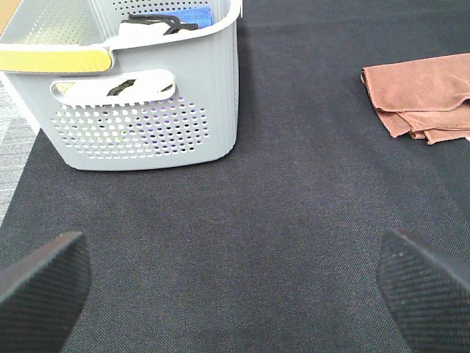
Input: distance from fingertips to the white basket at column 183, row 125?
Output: Approx. 286 millimetres.
